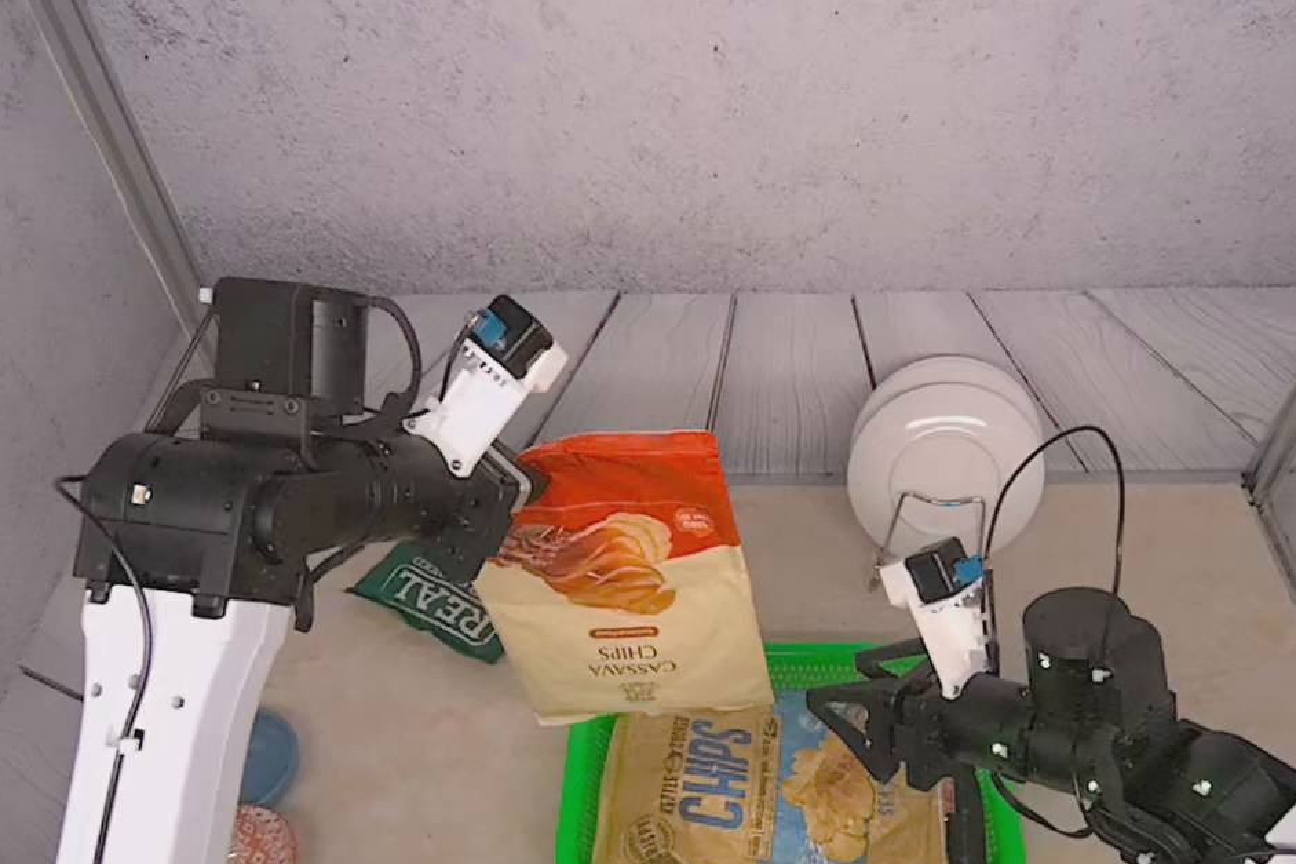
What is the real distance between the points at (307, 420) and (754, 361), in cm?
72.6
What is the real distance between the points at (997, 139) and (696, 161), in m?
0.278
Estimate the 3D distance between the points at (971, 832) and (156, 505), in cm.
66.3
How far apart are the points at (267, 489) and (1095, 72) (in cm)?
81.3
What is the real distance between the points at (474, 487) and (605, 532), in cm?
13.8
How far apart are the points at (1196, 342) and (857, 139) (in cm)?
45.3
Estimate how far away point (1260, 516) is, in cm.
125.9
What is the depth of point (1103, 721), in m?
0.559
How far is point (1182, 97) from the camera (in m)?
0.927
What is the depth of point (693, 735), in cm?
90.4
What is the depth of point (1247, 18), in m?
0.879
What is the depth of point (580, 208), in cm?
100.8
